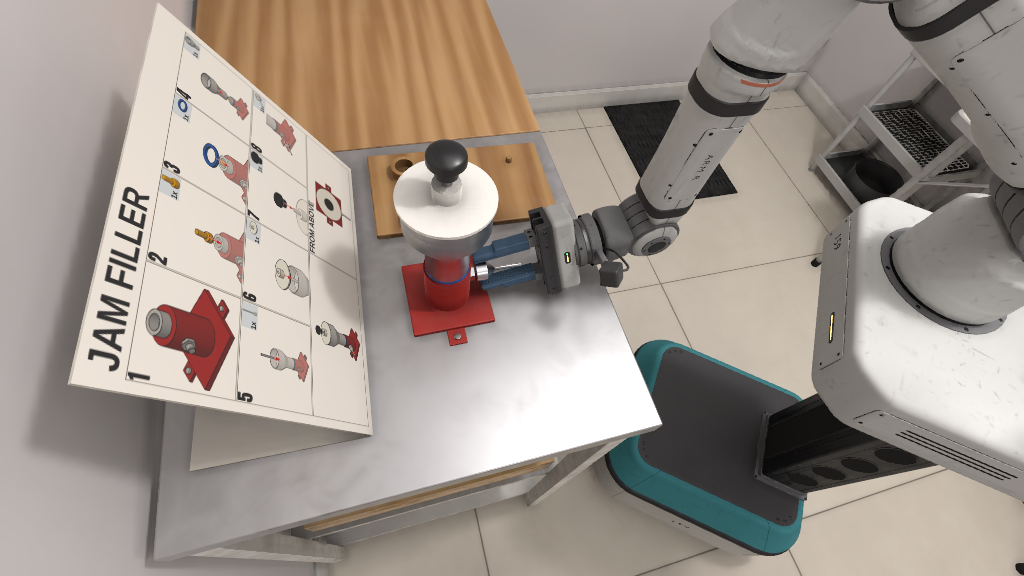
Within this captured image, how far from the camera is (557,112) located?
85.68 inches

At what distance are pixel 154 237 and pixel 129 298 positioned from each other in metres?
0.063

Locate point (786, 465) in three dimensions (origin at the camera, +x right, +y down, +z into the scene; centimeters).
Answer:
(61.7, 39.9, 107.0)

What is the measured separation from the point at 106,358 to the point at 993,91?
70.0 cm

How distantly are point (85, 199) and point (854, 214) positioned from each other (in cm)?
96.9

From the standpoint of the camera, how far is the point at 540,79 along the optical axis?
6.622 ft

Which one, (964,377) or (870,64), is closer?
(964,377)

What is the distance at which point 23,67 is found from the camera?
1.463ft

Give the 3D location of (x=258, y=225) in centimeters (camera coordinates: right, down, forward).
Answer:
(-27.1, -6.7, 50.9)

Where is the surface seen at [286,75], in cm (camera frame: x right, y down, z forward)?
(-40.3, -38.0, 85.1)

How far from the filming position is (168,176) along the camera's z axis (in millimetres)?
426

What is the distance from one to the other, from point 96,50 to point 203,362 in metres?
0.469

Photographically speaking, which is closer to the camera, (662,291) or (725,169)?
(662,291)

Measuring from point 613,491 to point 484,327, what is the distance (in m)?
0.850

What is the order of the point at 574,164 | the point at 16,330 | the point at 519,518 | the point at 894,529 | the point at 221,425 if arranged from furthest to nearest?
the point at 574,164
the point at 894,529
the point at 519,518
the point at 221,425
the point at 16,330

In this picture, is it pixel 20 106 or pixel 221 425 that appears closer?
pixel 20 106

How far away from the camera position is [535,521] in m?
1.306

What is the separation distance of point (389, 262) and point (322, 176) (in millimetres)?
150

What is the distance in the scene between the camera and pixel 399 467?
54.3 centimetres

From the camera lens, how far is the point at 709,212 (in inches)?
77.53

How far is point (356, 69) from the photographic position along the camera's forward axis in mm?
881

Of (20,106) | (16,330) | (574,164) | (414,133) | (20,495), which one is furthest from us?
(574,164)

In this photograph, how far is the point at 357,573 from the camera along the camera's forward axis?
3.934 ft
